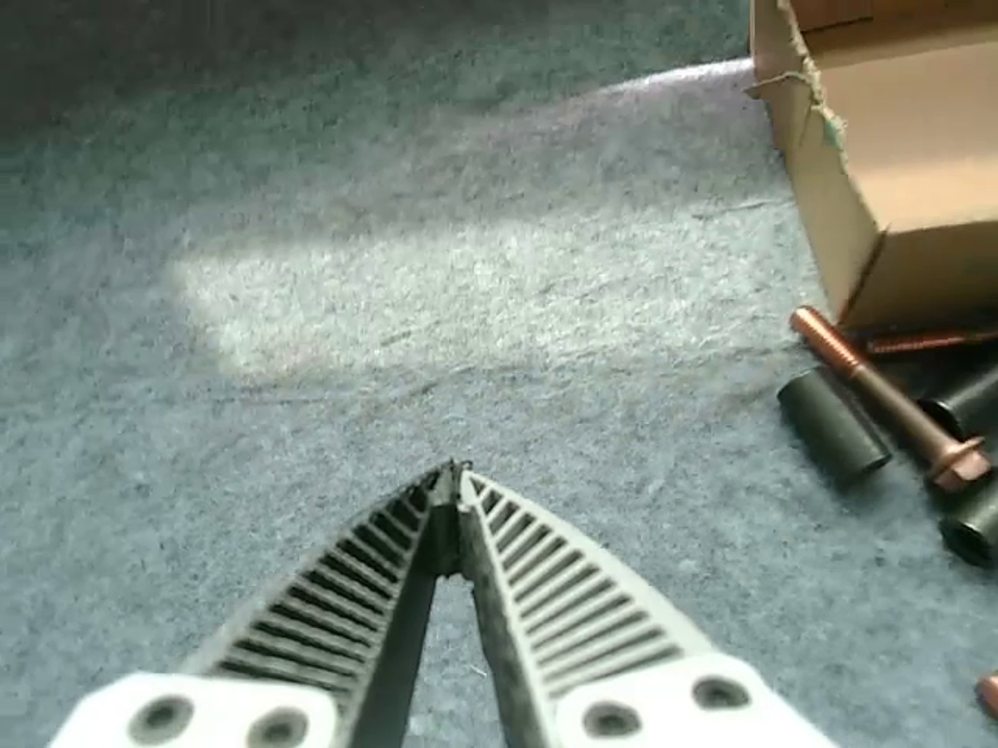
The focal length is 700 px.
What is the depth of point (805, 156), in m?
0.244
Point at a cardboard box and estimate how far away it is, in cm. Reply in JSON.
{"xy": [878, 89], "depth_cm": 28.0}
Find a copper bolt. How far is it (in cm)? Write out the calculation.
Location: (958, 463)
Opposite edges: (813, 349), (979, 477)
Apparent span = √((979 - 813)² + (477 - 349)²) = 210 px
Physical span ≈ 6.1 cm
Depth = focal length × physical span / apparent span = 700 × 6.1 / 210 = 20.3 cm
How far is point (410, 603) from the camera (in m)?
0.103
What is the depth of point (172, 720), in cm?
7.1
